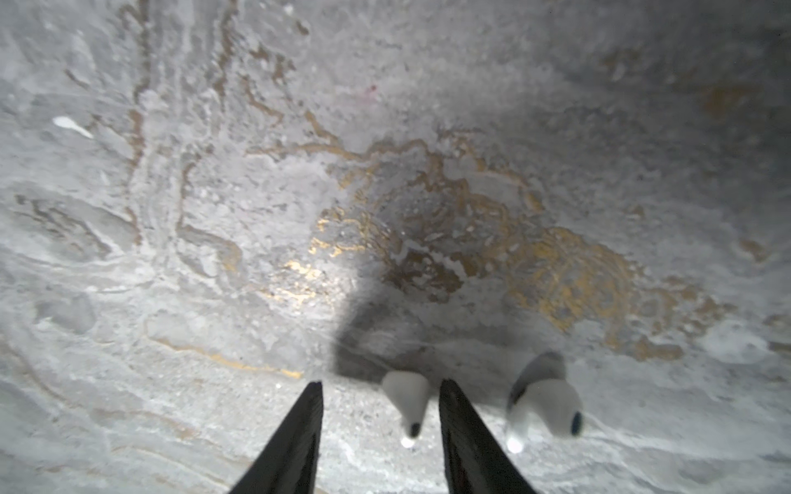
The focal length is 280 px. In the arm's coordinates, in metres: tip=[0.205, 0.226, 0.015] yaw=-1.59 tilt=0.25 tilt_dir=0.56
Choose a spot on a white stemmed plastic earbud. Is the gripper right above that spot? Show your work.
White stemmed plastic earbud: at (408, 388)
Going straight down, the gripper lands at: (386, 390)
Gap right in the image ≈ 0.008 m
Gap up in the image ≈ 0.002 m
Image right, in the arm's axes = (cos(yaw), sin(yaw)) = (cos(-1.59), sin(-1.59)) = (-0.019, -1.000)
Image up, in the arm's axes = (-sin(yaw), cos(yaw)) = (1.000, -0.019)
Move = gap right * image right + gap up * image up = 0.008 * (-0.019, -1.000) + 0.002 * (1.000, -0.019) = (0.002, -0.008) m
Goal = tip + move = (0.205, 0.226) + (0.002, -0.008) = (0.207, 0.218) m
Length of the move = sqrt(0.002^2 + (-0.008)^2) = 0.008 m
Lined up (within 0.02 m)? 0.008 < 0.02, so yes
